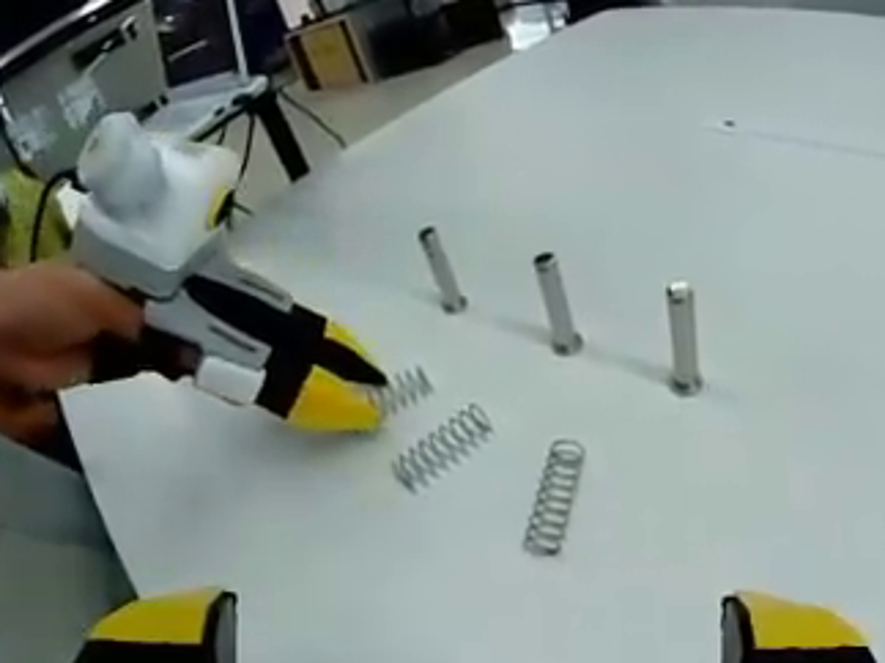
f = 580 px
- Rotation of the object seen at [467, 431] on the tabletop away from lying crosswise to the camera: 33°
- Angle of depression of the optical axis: 35°
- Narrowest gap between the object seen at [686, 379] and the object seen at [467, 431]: 3.6 in
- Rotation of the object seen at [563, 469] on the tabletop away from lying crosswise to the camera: 70°
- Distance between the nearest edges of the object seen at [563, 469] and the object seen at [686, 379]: 2.2 in
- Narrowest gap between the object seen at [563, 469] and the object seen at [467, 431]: 1.5 in
